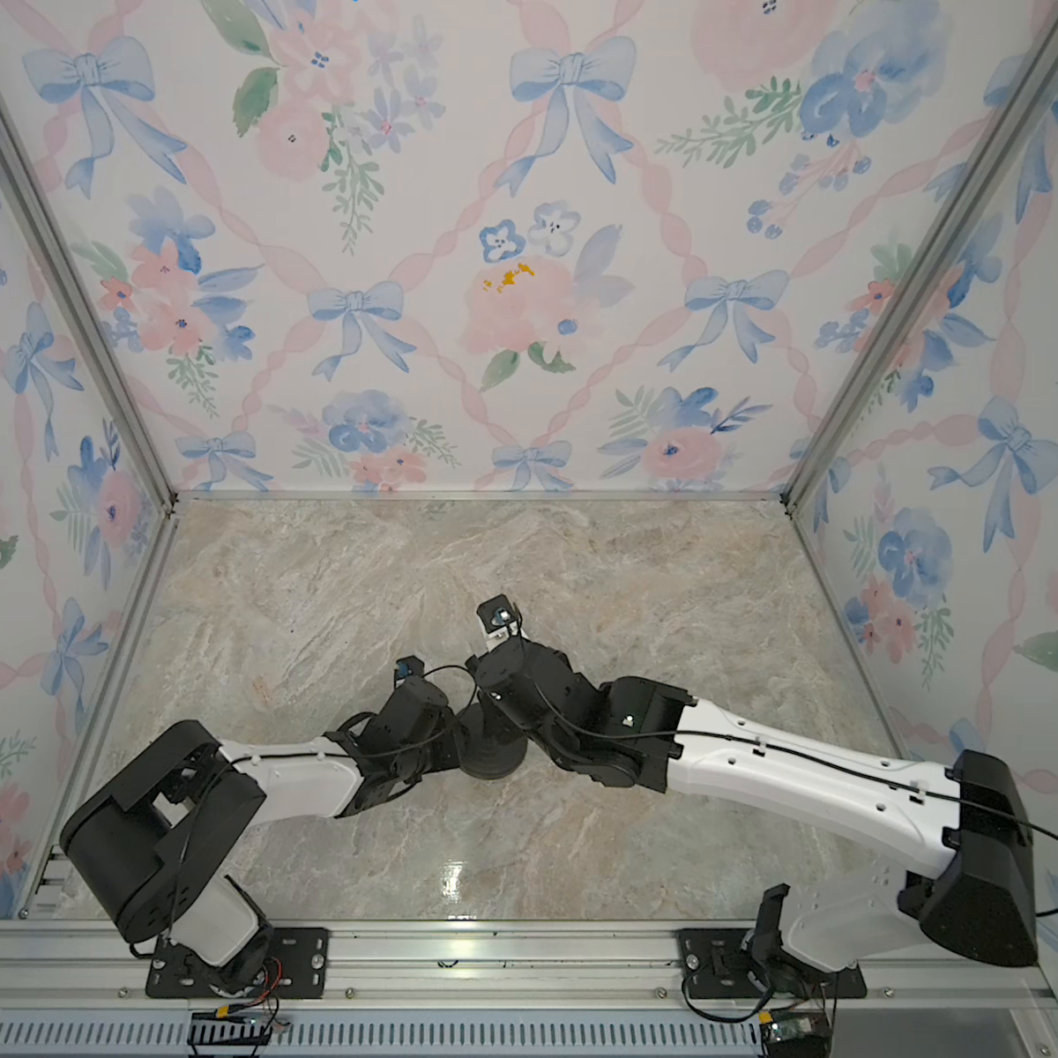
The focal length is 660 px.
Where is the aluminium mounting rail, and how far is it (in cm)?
(558, 992), 75.0 cm
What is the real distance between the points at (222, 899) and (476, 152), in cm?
87.9
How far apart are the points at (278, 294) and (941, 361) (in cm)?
93.5
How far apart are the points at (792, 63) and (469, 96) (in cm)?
36.9
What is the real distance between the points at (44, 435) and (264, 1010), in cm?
77.5
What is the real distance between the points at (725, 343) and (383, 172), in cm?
57.1
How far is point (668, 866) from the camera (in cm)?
82.9
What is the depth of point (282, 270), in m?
0.939
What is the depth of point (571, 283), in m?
0.955
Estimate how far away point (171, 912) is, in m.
0.457
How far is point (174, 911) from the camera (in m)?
0.460
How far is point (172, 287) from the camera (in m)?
0.951
